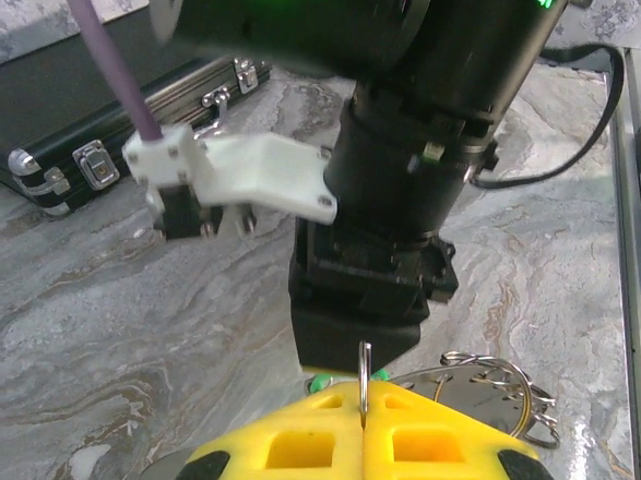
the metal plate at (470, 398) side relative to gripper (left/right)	Right.
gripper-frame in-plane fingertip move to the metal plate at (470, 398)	Right by 67 millimetres, then down by 124 millimetres.
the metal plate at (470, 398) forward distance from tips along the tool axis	126 millimetres.
